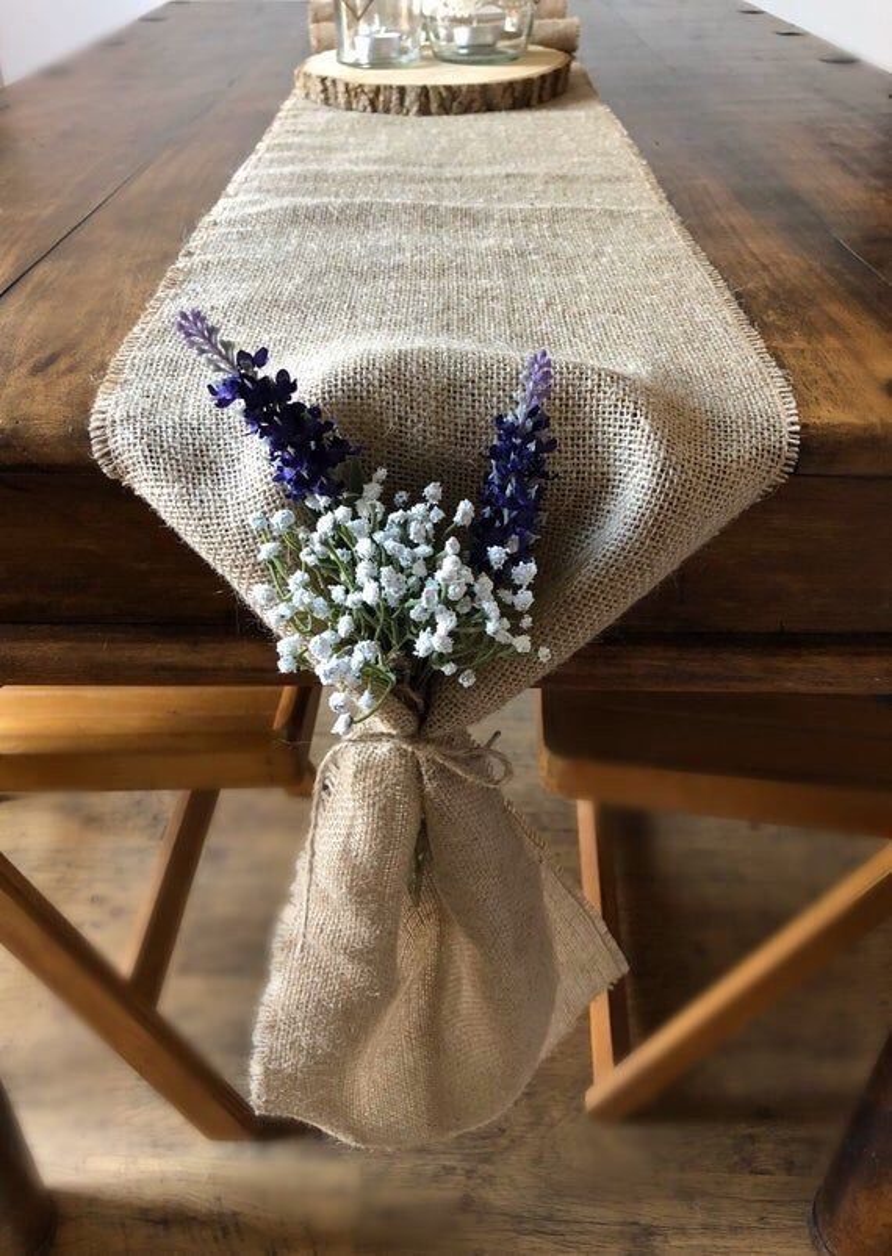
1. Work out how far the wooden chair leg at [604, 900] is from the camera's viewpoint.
approx. 5 feet
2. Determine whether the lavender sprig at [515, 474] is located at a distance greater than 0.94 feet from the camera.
yes
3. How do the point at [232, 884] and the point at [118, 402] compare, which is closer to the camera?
the point at [118, 402]
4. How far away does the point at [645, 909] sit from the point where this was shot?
approx. 5 feet
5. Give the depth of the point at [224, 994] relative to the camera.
approx. 5 feet
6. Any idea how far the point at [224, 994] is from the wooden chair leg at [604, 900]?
approx. 1 foot
